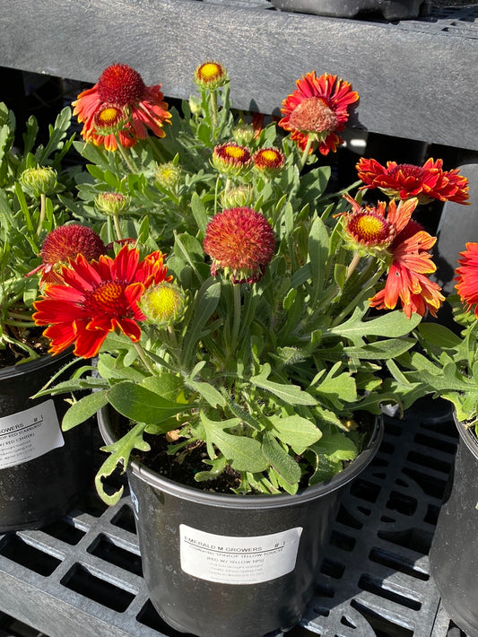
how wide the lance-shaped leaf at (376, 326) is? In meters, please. 0.019 metres or so.
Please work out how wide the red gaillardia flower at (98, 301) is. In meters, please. Approximately 0.073 metres.
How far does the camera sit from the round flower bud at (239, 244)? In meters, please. The depth is 0.482 metres.
